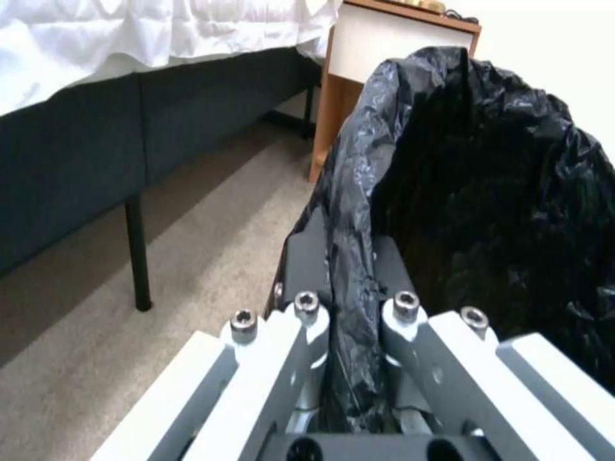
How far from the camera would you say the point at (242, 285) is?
I'd estimate 65.9 cm.

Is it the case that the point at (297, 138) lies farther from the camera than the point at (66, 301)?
yes

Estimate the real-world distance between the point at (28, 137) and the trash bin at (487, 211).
That's roughly 41.4 cm.

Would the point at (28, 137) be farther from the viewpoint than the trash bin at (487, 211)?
yes

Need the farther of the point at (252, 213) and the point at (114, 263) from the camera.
The more distant is the point at (252, 213).

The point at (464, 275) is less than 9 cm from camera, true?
no

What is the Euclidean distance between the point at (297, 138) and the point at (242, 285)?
My estimate is 79.3 cm.

